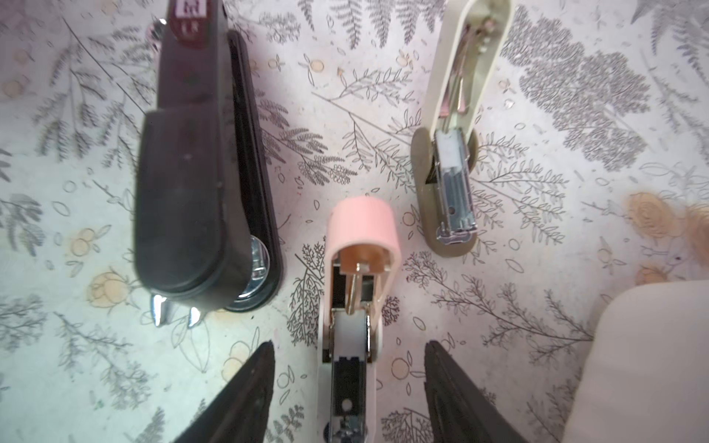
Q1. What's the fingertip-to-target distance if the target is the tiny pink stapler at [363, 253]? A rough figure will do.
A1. 5cm.

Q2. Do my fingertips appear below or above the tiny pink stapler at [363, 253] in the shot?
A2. Below.

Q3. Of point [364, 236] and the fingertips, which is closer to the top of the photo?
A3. Point [364, 236].

